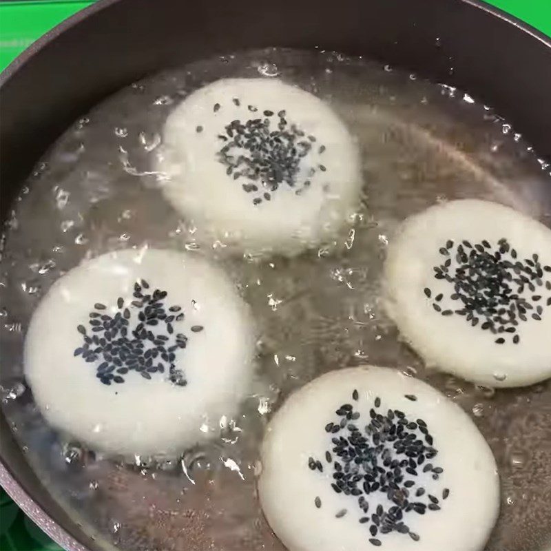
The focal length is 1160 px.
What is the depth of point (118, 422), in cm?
32.8
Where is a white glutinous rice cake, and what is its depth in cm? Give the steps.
Position in the image: (140, 352)
Endpoints: (24, 368), (253, 335)
Span in the image = √((253 - 24)² + (368 - 335)²) = 231 px
Actual span ≈ 6.7 cm
Distance = focal length × actual span / span in the image = 1160 × 6.7 / 231 = 33.6 cm
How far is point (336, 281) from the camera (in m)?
0.363
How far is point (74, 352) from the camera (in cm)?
33.3
